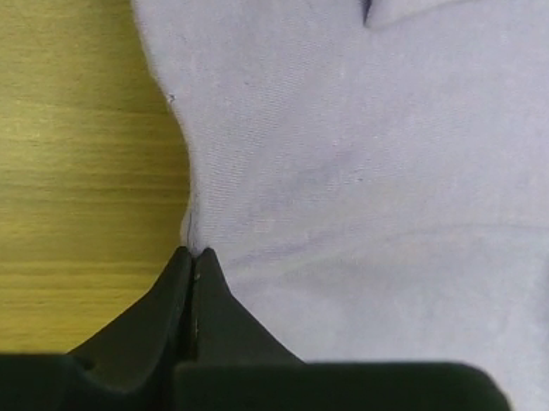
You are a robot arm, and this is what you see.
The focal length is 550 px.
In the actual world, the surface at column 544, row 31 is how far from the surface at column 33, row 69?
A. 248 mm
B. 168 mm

B. 168 mm

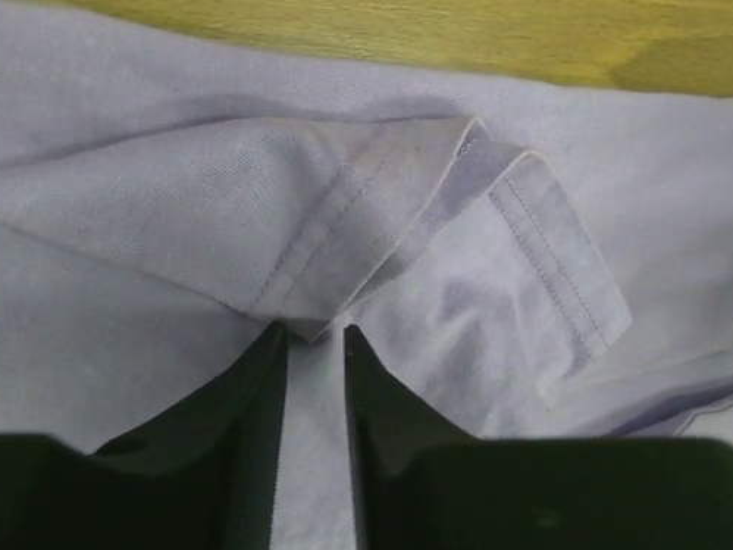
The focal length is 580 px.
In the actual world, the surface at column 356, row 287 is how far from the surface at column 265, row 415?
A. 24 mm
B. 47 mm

B. 47 mm

